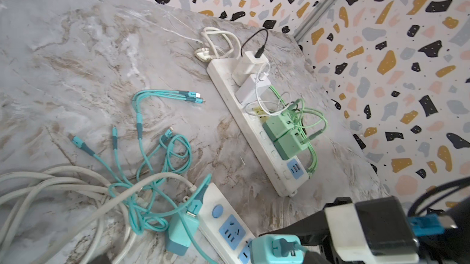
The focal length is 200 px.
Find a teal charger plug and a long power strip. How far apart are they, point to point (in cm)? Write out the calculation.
Teal charger plug: pixel (276, 250), depth ≈ 19.3 cm
Long power strip: pixel (288, 175), depth ≈ 38.6 cm
Gap across the image ≈ 9.7 cm
Depth gap = 38.6 − 19.3 = 19.3 cm
Total distance = √(gap across the image² + depth gap²) = √(9.7² + 19.3²) = 21.6 cm
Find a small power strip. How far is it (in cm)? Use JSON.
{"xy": [223, 227], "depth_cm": 28.3}
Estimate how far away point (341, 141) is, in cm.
60.8
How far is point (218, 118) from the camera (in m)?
0.407
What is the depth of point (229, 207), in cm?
30.3
